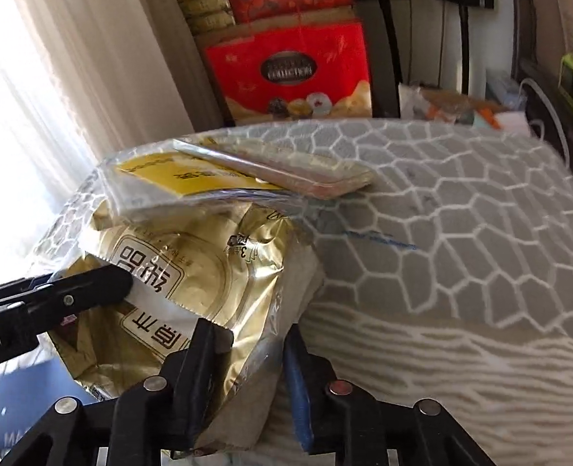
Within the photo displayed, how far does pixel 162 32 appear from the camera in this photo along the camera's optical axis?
20.20 inches

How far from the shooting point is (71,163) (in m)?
0.425

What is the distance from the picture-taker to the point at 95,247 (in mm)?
130

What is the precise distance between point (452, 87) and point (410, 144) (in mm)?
831

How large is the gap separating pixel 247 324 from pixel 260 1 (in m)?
0.699

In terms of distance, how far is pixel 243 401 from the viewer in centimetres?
9.4

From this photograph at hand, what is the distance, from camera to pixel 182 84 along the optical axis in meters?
0.556

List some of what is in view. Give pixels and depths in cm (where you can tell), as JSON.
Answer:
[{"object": "gold bag", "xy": [196, 288], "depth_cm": 11.6}, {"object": "flat yellow-labelled pouch", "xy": [200, 181]}]

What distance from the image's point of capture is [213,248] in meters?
0.123

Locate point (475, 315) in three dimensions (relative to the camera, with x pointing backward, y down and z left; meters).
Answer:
(-0.137, 0.042, -0.106)

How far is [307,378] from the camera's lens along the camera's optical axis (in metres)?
0.081

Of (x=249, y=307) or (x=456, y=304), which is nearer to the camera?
(x=249, y=307)

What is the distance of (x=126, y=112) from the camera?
1.592ft

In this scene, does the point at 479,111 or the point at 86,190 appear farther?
the point at 479,111

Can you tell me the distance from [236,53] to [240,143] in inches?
14.74

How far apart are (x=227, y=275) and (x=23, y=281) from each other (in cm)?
13.4

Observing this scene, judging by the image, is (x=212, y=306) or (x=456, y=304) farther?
(x=456, y=304)

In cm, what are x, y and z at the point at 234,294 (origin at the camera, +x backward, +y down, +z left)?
(-10.8, 2.3, 1.9)
